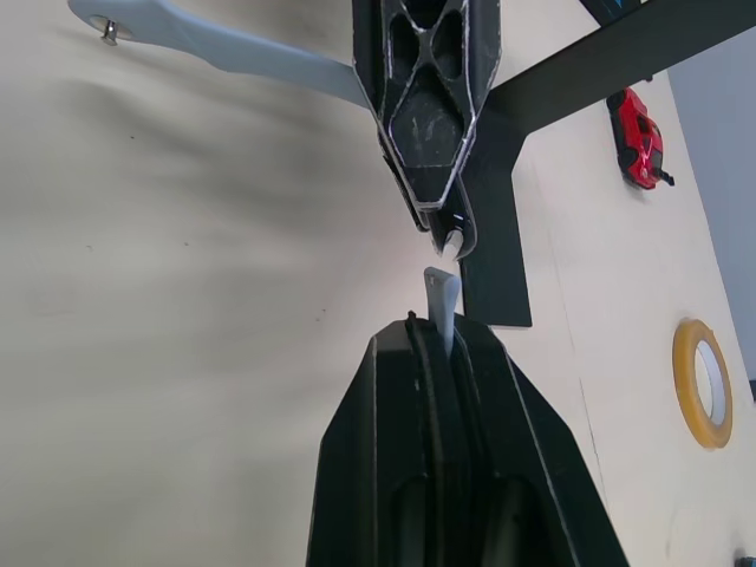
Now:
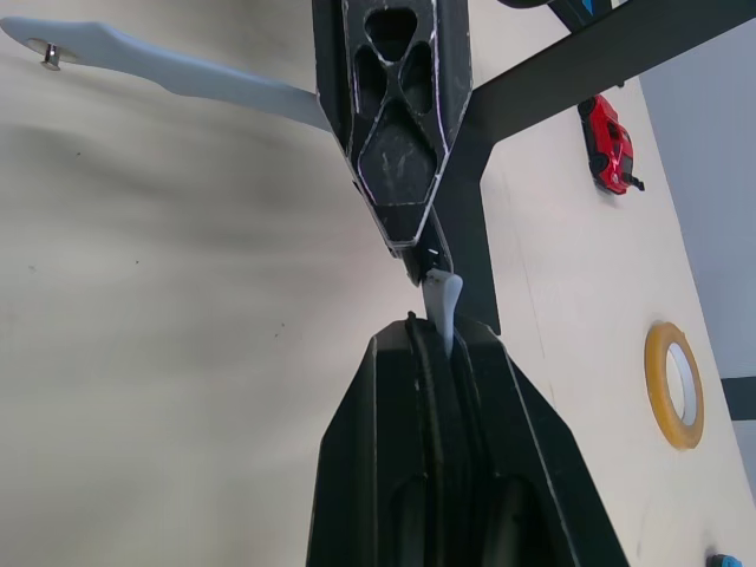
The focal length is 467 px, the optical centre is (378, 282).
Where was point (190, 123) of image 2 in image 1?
[237, 104]
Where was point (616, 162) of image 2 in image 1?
[645, 156]
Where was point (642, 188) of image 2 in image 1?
[671, 183]
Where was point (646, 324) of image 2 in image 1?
[674, 321]
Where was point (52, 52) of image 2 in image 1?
[111, 28]
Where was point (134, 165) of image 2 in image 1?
[184, 144]
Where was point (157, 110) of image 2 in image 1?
[206, 90]
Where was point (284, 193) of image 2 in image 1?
[325, 176]
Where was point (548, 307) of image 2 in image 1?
[579, 300]
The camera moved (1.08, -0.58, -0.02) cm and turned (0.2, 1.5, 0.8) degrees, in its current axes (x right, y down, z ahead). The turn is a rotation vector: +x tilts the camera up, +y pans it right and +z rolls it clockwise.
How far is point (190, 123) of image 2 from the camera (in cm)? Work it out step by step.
In image 1: (237, 104)
Lens distortion: small
With the camera's turn undone = (237, 104) rotated by (-0.2, -1.5, -0.8) degrees = (221, 106)
Shift in x = 221 − 190 = 31 px
Pixels from centre = 221 − 378 = -157 px
Depth = (focal length × move right − pixels from centre × move ahead) ÷ shift = (467 × 1.08 − (-157) × (-0.02)) ÷ 31 = (504.36 − 3.14) ÷ 31 = 501.22 ÷ 31 = 16.2 cm
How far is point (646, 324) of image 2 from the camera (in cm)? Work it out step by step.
In image 1: (674, 321)
Lens distortion: small
With the camera's turn undone = (674, 321) rotated by (-0.2, -1.5, -0.8) degrees = (658, 318)
Shift in x = 658 − 646 = 12 px
Pixels from centre = 658 − 378 = 280 px
Depth = (focal length × move right − pixels from centre × move ahead) ÷ shift = (467 × 1.08 − 280 × (-0.02)) ÷ 12 = (504.36 − (-5.6)) ÷ 12 = 509.96 ÷ 12 = 42.5 cm
